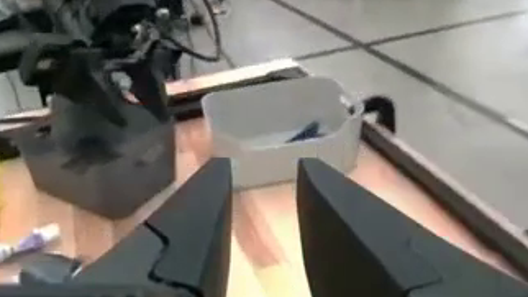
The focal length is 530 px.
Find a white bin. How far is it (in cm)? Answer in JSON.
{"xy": [258, 115], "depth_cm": 78.0}
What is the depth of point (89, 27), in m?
0.553
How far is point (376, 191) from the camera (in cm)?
63.8
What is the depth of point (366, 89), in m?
2.971
